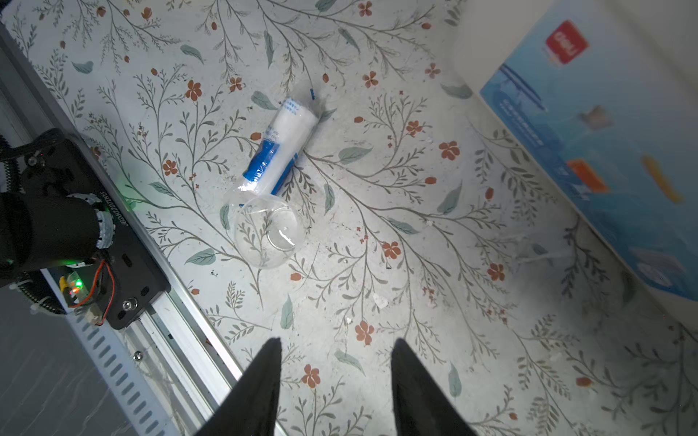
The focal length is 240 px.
[request] What depth would a depth sensor at the camera report for the spot at pixel (x=240, y=237), in metres?
[reply] That's 0.239 meters.
[request] What depth would a depth sensor at the camera report for the spot at pixel (x=435, y=288), in metres?
[reply] That's 0.213 meters.
[request] What depth would a depth sensor at the camera report for the spot at pixel (x=69, y=109), in metres?
[reply] That's 0.271 meters.
[request] What depth would a depth sensor at the camera report for the spot at pixel (x=456, y=270), in metres?
[reply] That's 0.211 meters.
[request] What depth would a depth sensor at the camera report for the spot at pixel (x=458, y=384), in metres?
[reply] That's 0.208 meters.
[request] What depth would a depth sensor at the camera report for the spot at pixel (x=619, y=376), in metres?
[reply] That's 0.192 meters.
[request] Report the depth value at the spot at pixel (x=587, y=235). Answer in metres.
[reply] It's about 0.197 meters away.
[request] What's the distance between the spot at pixel (x=619, y=376) and the spot at pixel (x=435, y=288), in metres?
[reply] Around 0.150 meters.
